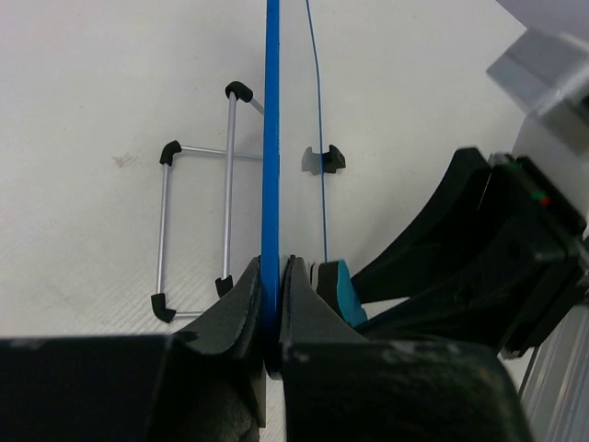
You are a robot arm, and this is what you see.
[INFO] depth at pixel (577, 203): 15 centimetres
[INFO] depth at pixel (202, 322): 8 centimetres
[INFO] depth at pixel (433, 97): 46 centimetres
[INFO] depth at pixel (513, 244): 15 centimetres
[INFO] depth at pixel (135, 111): 33 centimetres
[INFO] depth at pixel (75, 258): 28 centimetres
